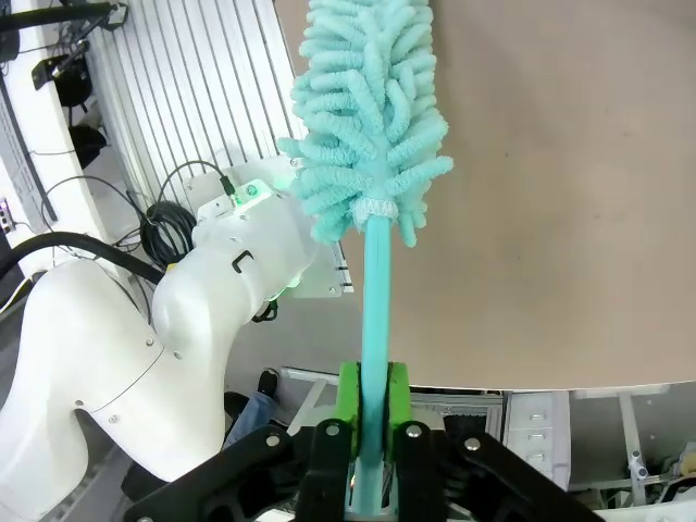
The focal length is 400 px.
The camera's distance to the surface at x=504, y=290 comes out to 38.0 centimeters.
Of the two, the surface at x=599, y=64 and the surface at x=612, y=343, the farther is the surface at x=612, y=343.
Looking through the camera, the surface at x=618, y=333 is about 34.4 centimeters away.
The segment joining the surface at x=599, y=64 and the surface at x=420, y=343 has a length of 35.4 centimeters.
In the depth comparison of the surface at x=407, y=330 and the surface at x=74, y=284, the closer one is the surface at x=74, y=284.
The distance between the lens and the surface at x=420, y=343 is 46.3 centimeters.
